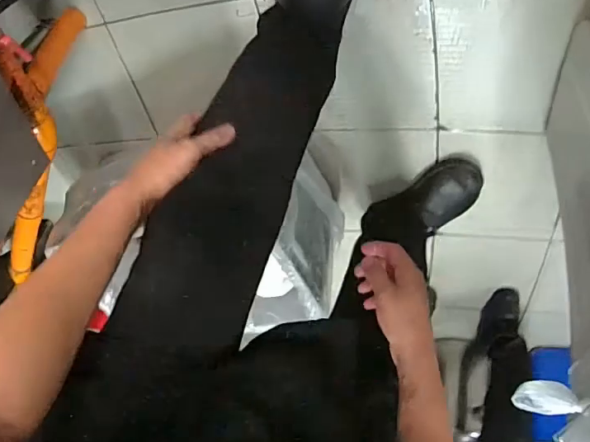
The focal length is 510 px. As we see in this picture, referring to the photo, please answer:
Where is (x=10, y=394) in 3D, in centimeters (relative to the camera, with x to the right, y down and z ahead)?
(-20.0, 12.8, 31.0)

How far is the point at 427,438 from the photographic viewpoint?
1.504ft

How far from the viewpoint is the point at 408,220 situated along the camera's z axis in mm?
1050

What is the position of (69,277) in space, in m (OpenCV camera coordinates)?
(-0.180, 0.046, 0.378)

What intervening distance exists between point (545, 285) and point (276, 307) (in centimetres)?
78.1

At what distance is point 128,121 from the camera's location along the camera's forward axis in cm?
108.2

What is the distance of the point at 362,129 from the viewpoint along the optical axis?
101.8 centimetres

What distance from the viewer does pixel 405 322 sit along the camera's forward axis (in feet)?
1.76

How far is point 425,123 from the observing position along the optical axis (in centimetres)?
99.0

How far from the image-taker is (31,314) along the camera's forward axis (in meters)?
0.35

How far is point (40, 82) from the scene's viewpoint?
2.441 ft

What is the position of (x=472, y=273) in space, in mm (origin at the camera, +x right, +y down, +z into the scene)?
(475, 129, 1279)

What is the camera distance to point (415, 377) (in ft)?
1.66
